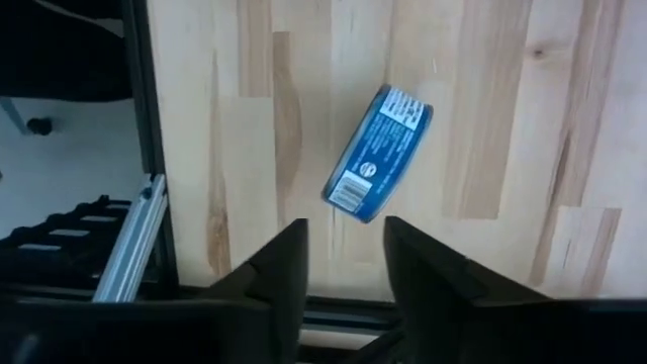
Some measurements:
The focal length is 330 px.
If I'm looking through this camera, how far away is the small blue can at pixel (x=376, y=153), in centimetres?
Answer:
17.1
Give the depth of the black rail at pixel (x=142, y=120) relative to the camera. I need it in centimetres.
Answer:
26.8
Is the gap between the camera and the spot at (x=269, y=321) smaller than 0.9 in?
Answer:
no
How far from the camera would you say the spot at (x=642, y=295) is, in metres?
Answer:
0.260
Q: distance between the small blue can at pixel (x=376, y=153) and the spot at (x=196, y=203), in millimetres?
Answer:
182
